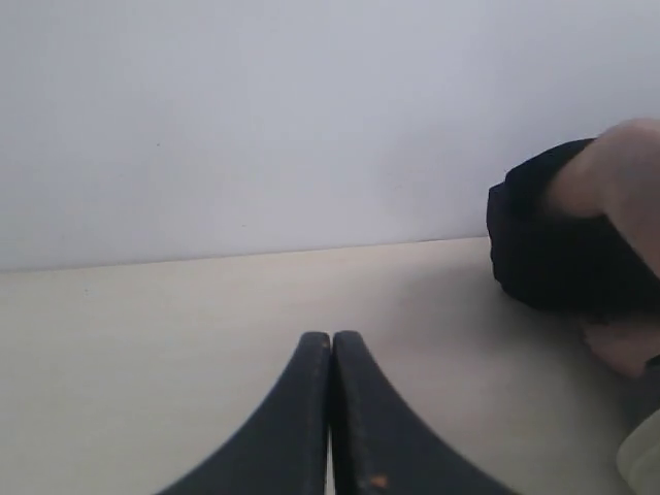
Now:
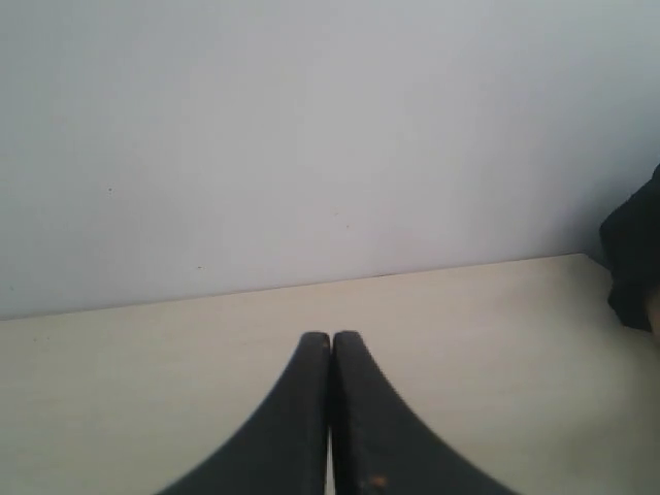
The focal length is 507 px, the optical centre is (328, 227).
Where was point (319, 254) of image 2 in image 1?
[363, 216]
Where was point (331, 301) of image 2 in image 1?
[375, 265]
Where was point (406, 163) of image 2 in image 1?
[460, 123]
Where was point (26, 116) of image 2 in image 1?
[74, 68]
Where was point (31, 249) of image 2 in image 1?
[81, 202]
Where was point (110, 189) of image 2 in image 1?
[157, 144]
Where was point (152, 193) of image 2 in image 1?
[197, 149]
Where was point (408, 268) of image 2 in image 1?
[456, 234]
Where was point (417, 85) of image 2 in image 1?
[476, 38]
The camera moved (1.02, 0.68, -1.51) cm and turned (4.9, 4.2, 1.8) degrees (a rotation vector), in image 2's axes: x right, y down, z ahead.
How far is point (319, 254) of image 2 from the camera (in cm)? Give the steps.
In image 1: (363, 216)
Lens distortion: small
With the camera's turn undone = (363, 216) rotated by (-4.9, -4.2, -1.8) degrees = (326, 259)
Disparity in x = 326 - 319 = 7 px, too small to triangulate
Estimated depth ≈ 71.0 cm
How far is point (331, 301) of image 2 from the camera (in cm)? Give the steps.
In image 1: (375, 265)
Lens distortion: small
With the camera's turn undone = (375, 265) rotated by (-4.9, -4.2, -1.8) degrees = (340, 308)
Disparity in x = 340 - 331 = 9 px, too small to triangulate
Estimated depth ≈ 66.4 cm
